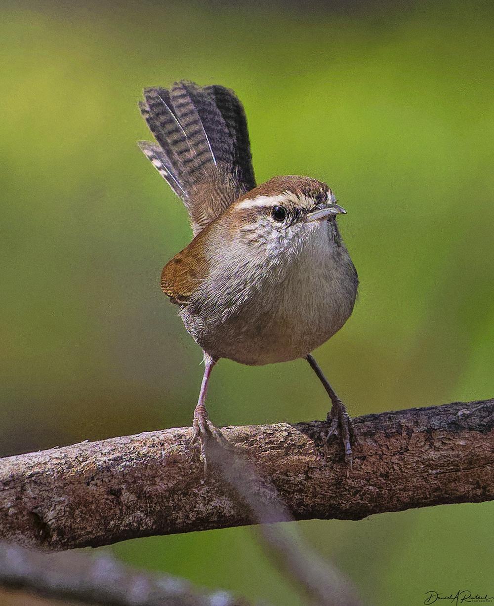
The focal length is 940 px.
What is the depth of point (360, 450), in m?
0.253
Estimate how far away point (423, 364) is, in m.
0.298
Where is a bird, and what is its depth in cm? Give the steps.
Position in the image: (247, 247)
Edge pixels: (183, 80), (349, 464)
Apparent span = √((349 - 183)² + (464 - 80)²) = 418 px
Actual span ≈ 11.8 cm
Depth = focal length · actual span / apparent span = 940 · 11.8 / 418 = 26.5 cm
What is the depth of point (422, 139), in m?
0.319
